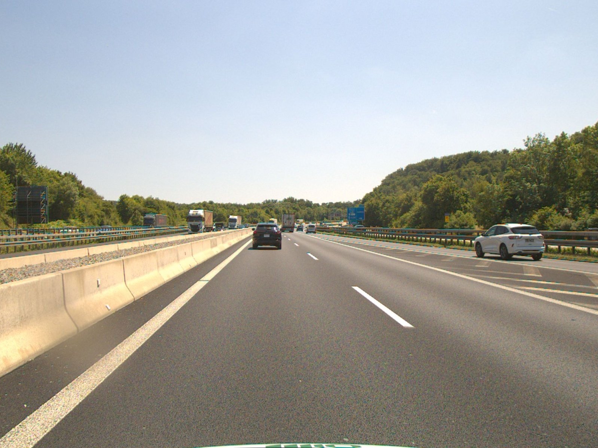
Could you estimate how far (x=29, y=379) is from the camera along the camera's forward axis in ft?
18.9

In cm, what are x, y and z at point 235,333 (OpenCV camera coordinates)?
(-87, 144, 828)

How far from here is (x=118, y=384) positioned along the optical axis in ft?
18.7

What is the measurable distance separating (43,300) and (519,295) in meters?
10.0

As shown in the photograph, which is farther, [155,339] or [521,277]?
[521,277]

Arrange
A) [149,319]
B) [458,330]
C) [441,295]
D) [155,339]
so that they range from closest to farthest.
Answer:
1. [155,339]
2. [458,330]
3. [149,319]
4. [441,295]

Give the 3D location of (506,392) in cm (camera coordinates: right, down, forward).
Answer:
(191, 148, 560)

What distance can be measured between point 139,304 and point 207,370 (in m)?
5.31

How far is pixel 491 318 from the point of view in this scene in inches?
403

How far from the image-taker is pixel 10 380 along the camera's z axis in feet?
18.6

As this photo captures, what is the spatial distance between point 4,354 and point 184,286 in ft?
28.2

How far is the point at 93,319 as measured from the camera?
8831 millimetres

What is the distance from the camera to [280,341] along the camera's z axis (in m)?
7.89

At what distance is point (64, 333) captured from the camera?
7697mm

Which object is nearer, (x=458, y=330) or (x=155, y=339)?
(x=155, y=339)

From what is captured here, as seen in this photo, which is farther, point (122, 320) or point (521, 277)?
point (521, 277)

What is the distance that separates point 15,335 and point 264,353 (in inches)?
109

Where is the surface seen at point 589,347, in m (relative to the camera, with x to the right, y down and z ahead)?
(3.68, 1.49, 7.76)

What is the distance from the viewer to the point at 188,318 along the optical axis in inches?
382

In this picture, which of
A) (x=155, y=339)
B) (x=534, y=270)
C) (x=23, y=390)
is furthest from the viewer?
(x=534, y=270)

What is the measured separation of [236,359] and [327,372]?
3.71 ft

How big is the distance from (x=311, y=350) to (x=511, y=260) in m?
21.2

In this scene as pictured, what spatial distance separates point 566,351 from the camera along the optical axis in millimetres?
7592
